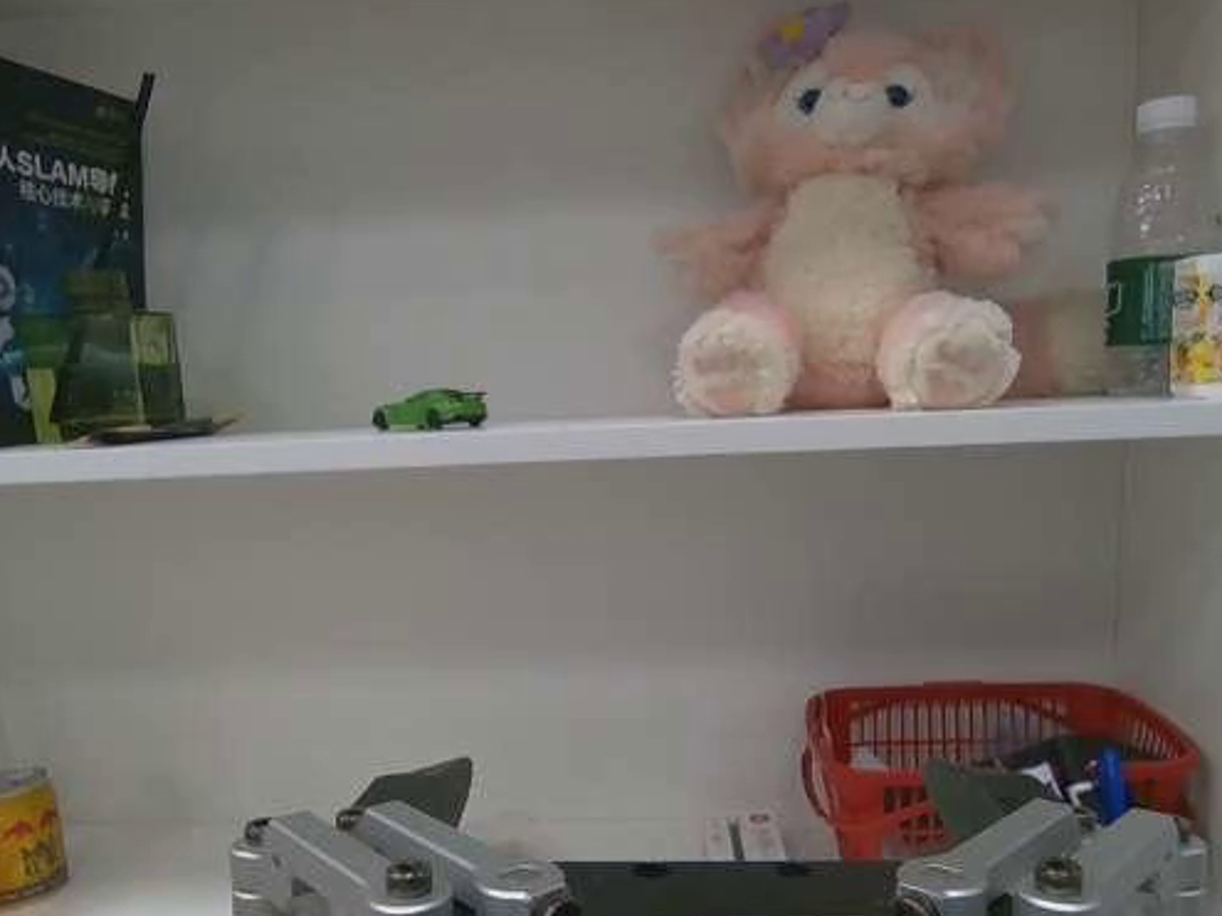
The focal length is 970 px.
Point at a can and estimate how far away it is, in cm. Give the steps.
Position in the image: (18, 833)
Endpoints: (8, 769), (33, 897)
Size in pixels = √((33 - 8)² + (897 - 769)²) = 130 px
True size ≈ 9.9 cm
Depth = focal length × true size / size in pixels = 970 × 9.9 / 130 = 73.9 cm
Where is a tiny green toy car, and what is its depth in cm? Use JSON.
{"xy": [430, 408], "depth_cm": 59.8}
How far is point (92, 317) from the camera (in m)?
0.66
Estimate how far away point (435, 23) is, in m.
0.73
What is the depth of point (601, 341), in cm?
76.4
